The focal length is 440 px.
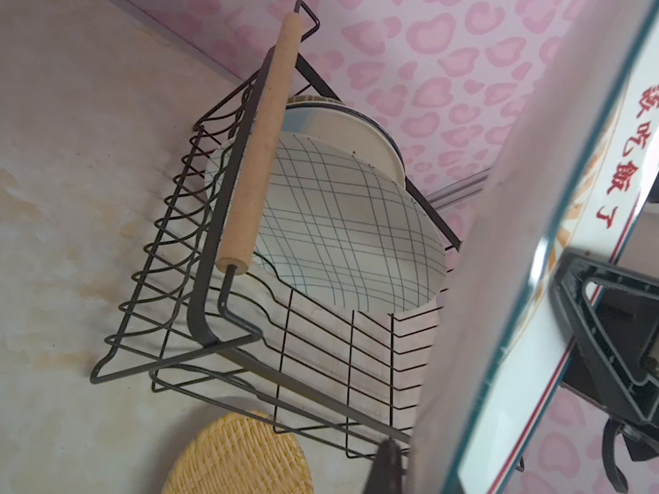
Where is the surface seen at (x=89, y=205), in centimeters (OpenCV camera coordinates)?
(-20.1, -3.6, 42.4)

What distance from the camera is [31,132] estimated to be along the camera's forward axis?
40.6cm

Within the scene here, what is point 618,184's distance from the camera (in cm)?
14.0

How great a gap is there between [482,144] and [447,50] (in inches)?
10.64

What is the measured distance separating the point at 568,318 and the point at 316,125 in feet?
1.024

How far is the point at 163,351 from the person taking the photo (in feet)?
1.400

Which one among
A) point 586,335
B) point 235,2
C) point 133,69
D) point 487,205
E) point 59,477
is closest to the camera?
point 487,205

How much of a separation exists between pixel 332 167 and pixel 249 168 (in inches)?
3.89

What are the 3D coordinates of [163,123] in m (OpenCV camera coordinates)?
(-0.173, -0.127, 0.510)

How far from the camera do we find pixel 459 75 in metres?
0.670

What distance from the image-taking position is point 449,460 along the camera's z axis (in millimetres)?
69

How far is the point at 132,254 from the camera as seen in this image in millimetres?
441

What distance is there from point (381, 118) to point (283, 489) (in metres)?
0.533

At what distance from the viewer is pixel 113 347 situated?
0.397m

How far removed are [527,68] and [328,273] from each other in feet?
1.529

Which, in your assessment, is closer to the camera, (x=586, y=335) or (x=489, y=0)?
(x=586, y=335)

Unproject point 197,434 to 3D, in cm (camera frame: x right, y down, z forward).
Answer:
(-11.3, 15.7, 44.0)

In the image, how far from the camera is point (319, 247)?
482 millimetres

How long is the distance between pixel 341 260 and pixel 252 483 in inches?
8.53

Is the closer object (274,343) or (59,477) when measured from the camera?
(59,477)

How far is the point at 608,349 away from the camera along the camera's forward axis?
176 millimetres

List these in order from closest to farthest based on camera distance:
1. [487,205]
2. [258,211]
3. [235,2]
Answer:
1. [487,205]
2. [258,211]
3. [235,2]
